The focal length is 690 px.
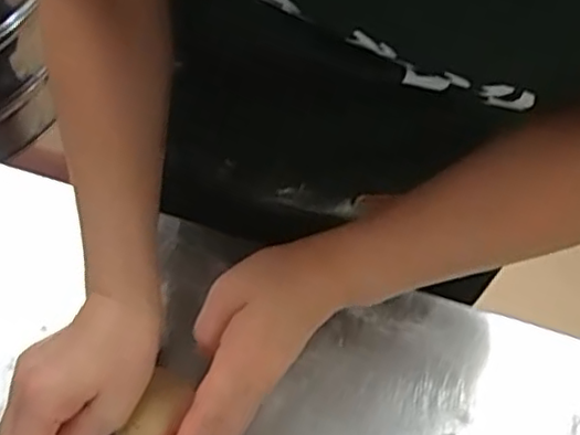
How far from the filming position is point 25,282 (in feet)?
2.430

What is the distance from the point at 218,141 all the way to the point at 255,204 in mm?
55

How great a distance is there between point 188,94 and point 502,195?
224 mm

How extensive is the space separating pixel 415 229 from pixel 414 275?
2.6cm

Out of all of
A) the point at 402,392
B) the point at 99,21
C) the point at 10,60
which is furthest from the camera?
the point at 10,60

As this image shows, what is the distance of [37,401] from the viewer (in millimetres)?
358

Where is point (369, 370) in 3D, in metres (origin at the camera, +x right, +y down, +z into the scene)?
(0.052, 0.104, 0.491)

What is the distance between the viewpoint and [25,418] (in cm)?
35.8

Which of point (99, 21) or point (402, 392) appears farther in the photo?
point (402, 392)

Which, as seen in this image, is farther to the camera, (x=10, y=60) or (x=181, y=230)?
(x=10, y=60)

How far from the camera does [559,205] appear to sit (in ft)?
1.206

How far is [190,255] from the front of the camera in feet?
1.707

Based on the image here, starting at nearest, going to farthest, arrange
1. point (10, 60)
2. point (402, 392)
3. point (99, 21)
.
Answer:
point (99, 21) → point (402, 392) → point (10, 60)

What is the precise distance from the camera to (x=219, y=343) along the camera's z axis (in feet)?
1.333

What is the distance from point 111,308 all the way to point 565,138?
0.256 m

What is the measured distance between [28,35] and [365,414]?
0.608 m

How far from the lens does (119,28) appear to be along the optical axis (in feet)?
1.203

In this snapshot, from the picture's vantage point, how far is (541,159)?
375 millimetres

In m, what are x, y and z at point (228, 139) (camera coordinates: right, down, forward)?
(-0.047, -0.058, 0.501)

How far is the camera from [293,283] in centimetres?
40.2

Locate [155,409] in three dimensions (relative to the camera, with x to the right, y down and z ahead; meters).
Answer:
(-0.081, 0.113, 0.406)

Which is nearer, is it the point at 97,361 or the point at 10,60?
the point at 97,361

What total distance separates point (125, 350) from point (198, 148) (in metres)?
0.174
